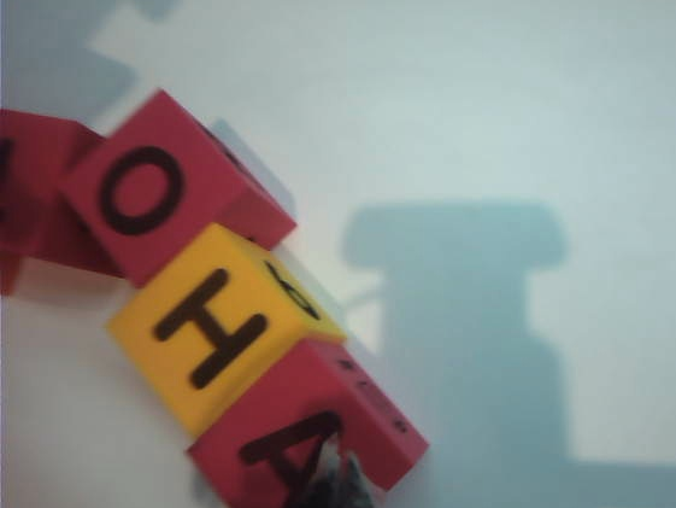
- lateral correction for the pink-red block at pixel (162, 179): left
- the pink block at pixel (41, 146) left/right of gripper: left
- range to the yellow block at pixel (225, 309) from gripper tips: 0.092 m
- depth of the pink block at pixel (41, 146): 0.196 m
- Fingers up or down in cam image for the pink block at pixel (41, 146): up
